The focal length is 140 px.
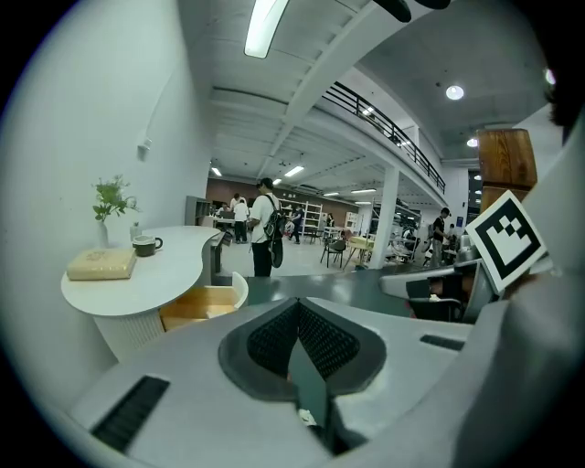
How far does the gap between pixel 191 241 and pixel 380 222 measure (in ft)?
11.21

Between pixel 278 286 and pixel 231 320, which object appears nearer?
pixel 231 320

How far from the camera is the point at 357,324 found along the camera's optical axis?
6.2 cm

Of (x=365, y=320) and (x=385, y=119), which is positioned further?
(x=385, y=119)

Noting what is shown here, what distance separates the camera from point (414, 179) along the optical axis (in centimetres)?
291.8

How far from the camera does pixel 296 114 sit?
1.59 m

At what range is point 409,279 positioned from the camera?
12.6 centimetres

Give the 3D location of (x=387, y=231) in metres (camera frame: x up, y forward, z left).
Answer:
(-0.014, 2.786, -2.097)

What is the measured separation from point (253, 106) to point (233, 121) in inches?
37.71

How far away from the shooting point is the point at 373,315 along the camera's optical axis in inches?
2.63

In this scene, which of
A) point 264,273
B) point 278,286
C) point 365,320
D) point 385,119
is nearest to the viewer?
point 365,320

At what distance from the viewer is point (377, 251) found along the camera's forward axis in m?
2.92

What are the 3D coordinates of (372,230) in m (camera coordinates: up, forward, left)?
(0.009, 3.621, -2.216)

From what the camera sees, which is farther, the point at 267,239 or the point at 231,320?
the point at 267,239

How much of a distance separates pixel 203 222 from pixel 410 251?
5833 millimetres

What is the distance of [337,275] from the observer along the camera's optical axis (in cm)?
242.1

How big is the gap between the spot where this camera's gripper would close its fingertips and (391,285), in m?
0.12

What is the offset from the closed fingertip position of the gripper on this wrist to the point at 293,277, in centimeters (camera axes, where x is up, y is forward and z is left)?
(-68.9, 202.0, 2.4)

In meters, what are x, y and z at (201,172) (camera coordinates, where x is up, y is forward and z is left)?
(0.948, 1.861, 1.500)

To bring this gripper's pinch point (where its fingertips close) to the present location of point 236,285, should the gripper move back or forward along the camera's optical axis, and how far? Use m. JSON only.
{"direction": "forward", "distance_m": 0.457}

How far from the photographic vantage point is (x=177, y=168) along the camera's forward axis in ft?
3.55

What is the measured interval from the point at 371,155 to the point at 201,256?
3.16 m

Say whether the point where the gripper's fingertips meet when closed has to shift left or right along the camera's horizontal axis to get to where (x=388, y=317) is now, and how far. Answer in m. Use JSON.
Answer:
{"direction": "right", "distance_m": 0.045}

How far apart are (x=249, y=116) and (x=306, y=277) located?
3023 millimetres

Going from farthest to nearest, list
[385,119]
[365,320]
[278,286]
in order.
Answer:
[385,119] → [278,286] → [365,320]

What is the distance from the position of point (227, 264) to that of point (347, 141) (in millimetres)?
3346

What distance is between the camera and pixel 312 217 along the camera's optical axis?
18.073 feet
